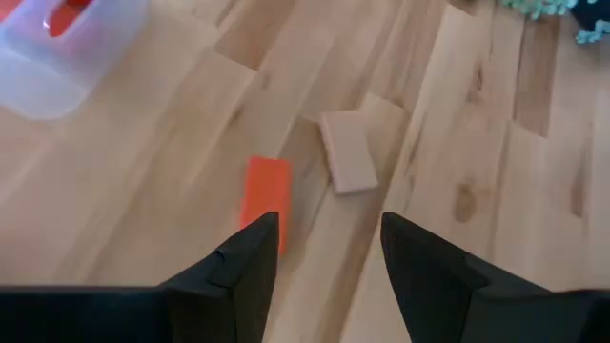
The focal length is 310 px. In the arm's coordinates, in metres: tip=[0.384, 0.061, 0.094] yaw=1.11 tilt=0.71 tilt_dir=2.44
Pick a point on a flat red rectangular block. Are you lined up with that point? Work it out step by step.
Flat red rectangular block: at (265, 193)
Going straight down, the gripper lands at: (291, 254)
Gap right in the image ≈ -0.020 m
Gap up in the image ≈ 0.037 m
Image right, in the arm's axes = (cos(yaw), sin(yaw)) = (cos(1.11), sin(1.11)) = (0.445, 0.896)
Image up, in the arm's axes = (-sin(yaw), cos(yaw)) = (-0.896, 0.445)
Move = gap right × image right + gap up × image up = -0.020 × (0.445, 0.896) + 0.037 × (-0.896, 0.445) = (-0.042, -0.001) m
Goal = tip + move = (0.384, 0.061) + (-0.042, -0.001) = (0.342, 0.060) m
Distance to move = √((-0.042)² + (-0.001)²) = 0.042 m
Lined up (within 0.02 m)? 0.042 ≥ 0.02, so no
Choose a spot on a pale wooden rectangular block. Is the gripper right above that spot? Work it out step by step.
Pale wooden rectangular block: at (347, 151)
Going straight down, the gripper lands at: (291, 254)
Gap right in the image ≈ 0.038 m
Gap up in the image ≈ 0.072 m
Image right, in the arm's axes = (cos(yaw), sin(yaw)) = (cos(1.11), sin(1.11)) = (0.445, 0.896)
Image up, in the arm's axes = (-sin(yaw), cos(yaw)) = (-0.896, 0.445)
Move = gap right × image right + gap up × image up = 0.038 × (0.445, 0.896) + 0.072 × (-0.896, 0.445) = (-0.048, 0.066) m
Goal = tip + move = (0.384, 0.061) + (-0.048, 0.066) = (0.336, 0.127) m
Distance to move = √((-0.048)² + 0.066²) = 0.082 m
Lined up (within 0.02 m)? 0.082 ≥ 0.02, so no
